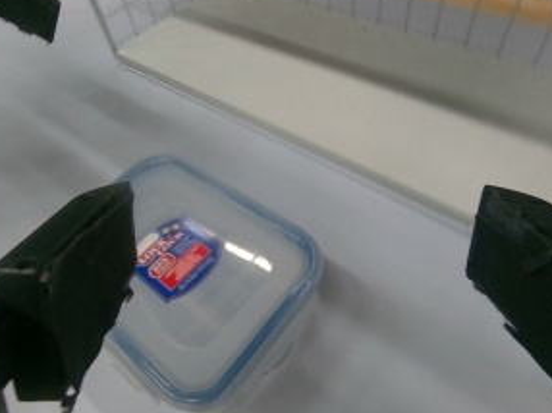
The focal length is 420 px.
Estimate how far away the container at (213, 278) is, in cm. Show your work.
Real span ≈ 9.8 cm
Opposite edges: (143, 390), (240, 195)
Span in pixels = sqrt((240 - 143)^2 + (390 - 195)^2) = 218 px
Depth = focal length * real span / span in pixels = 420 * 9.8 / 218 = 18.9 cm
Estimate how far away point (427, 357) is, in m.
0.203
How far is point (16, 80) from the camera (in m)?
0.403
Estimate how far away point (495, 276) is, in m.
0.083
